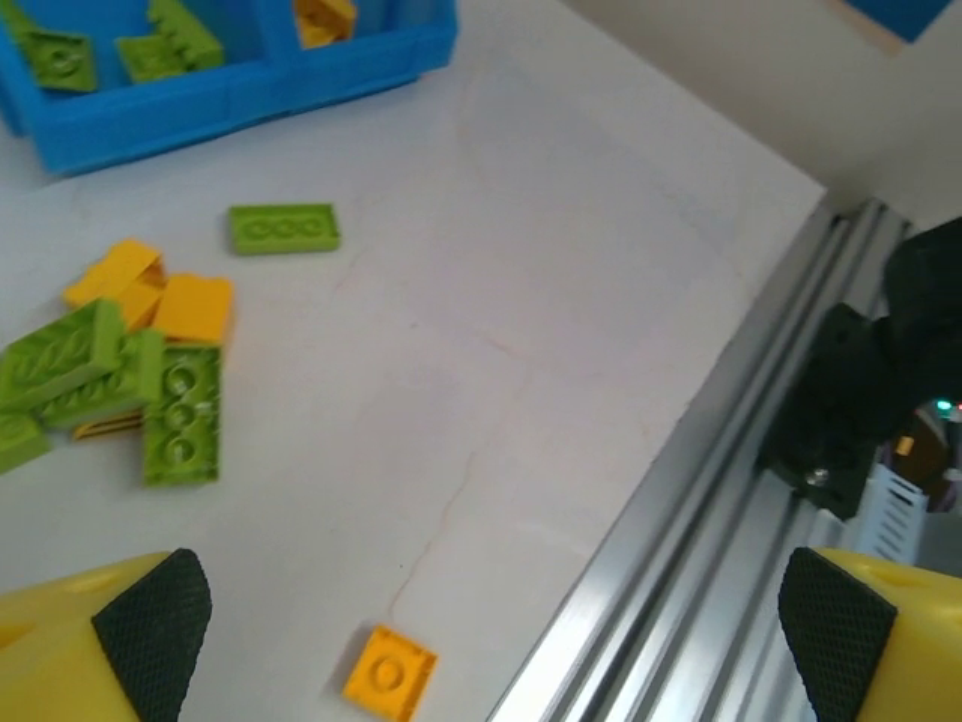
- Gust hitting the small green lego at column 148, row 59 on its outward-facing side: would it move left or right in the photo?
= right
- Assuming the small green lego at column 148, row 59 and the small green brick at column 24, row 442 were identical in real size, which would cover fewer pixels, the small green brick at column 24, row 442 or the small green lego at column 148, row 59?
= the small green lego
- Reading the image from its top edge downward, does the small green lego at column 148, row 59 come before the lime green lego at column 262, row 229?
= yes
- Which fits the blank to make this true, farther from or closer to: 'the small green brick at column 24, row 442 is ___ the camera than the small green lego at column 148, row 59'?
= closer to
- Nudging the lime green lego at column 262, row 229 sideways with fingers on its right side in the camera's view: away from the gripper or toward the gripper?
= away from the gripper
- From the wrist camera's view, on which side of the gripper, left or right, could another object sit while sharing the lime green lego at column 262, row 229's side?
= left
